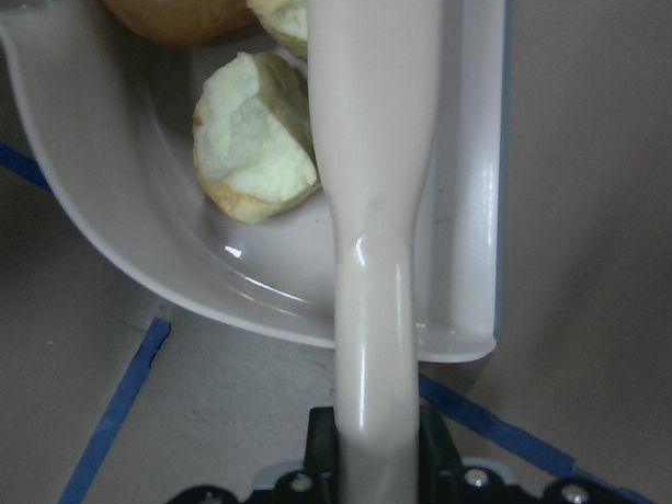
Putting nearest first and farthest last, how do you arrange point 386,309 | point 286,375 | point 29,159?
point 386,309, point 286,375, point 29,159

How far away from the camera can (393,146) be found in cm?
15.4

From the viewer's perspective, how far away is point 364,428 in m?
0.145

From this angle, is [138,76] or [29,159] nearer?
[138,76]

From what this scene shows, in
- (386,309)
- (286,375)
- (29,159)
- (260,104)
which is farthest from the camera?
(29,159)

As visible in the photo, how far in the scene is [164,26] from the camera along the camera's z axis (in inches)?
7.72

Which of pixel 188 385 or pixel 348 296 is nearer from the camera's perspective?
pixel 348 296

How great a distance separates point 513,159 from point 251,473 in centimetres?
17.3

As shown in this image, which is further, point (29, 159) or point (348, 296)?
point (29, 159)

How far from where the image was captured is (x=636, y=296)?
0.658ft

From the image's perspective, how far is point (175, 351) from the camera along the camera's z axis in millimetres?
227

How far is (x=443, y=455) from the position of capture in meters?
0.126

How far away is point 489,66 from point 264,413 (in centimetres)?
17.5

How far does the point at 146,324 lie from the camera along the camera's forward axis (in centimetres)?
22.9

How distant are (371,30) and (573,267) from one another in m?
0.123

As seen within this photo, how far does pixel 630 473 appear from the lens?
19.6 cm

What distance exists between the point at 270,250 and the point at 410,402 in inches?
3.85

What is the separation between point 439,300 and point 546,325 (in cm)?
4.3

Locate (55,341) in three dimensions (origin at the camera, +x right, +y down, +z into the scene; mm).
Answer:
(-130, 41, 235)

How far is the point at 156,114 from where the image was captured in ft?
0.738

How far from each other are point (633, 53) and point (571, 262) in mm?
90

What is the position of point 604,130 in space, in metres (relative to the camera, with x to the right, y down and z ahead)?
(0.109, -0.049, 0.207)

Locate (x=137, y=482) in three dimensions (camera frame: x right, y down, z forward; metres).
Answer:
(-0.088, 0.102, 0.224)
